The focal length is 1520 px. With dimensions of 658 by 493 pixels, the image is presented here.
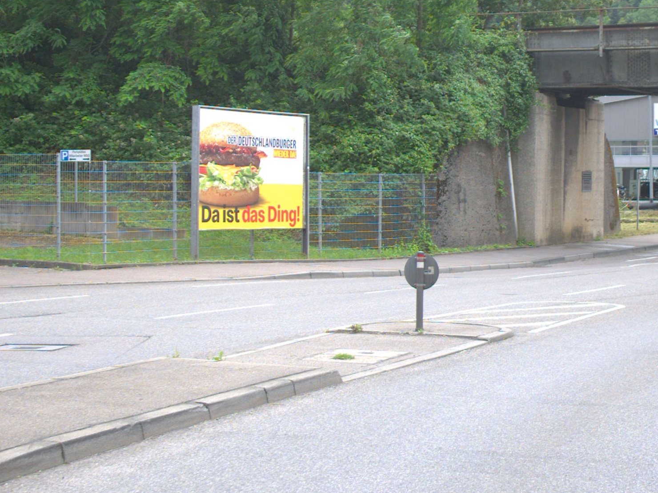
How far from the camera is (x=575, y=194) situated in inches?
1779

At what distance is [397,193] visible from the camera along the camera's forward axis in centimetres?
3912

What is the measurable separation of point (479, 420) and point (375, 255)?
2578cm

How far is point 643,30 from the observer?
4258cm

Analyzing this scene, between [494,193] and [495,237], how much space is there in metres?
1.18

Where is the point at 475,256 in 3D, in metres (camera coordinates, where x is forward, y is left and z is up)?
(38.81, -3.72, -0.25)

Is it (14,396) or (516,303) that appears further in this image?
(516,303)

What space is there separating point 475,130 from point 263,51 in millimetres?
6196

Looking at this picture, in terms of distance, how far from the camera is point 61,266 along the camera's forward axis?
29.8m

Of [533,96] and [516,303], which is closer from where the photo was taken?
[516,303]

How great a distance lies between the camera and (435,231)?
129 feet

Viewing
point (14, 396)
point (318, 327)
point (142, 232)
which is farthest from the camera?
point (142, 232)

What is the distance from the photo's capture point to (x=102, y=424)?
32.0 ft

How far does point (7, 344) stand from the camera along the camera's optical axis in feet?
54.4

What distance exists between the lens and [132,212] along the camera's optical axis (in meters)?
37.6

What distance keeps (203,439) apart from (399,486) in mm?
1936

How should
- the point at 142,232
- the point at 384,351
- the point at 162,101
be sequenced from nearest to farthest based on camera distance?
the point at 384,351, the point at 142,232, the point at 162,101

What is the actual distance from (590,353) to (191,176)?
24.6m

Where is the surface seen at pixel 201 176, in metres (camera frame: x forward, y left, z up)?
(39.76, 3.32, 1.82)

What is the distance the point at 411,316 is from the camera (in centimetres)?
2071

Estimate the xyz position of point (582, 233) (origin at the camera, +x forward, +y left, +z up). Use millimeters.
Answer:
(45666, -7593, 375)

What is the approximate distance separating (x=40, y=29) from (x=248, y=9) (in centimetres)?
561

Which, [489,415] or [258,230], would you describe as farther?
[258,230]
